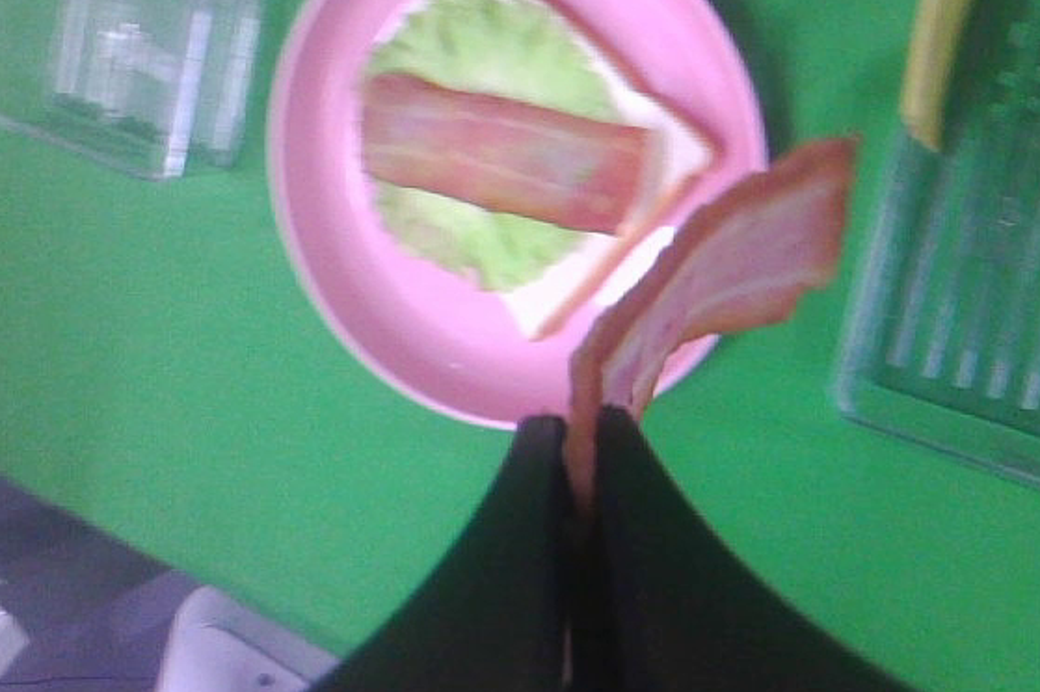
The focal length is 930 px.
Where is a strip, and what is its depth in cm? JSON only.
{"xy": [493, 151], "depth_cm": 35.9}
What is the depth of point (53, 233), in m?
0.48
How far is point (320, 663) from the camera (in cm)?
44.8
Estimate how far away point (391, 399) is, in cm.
42.2
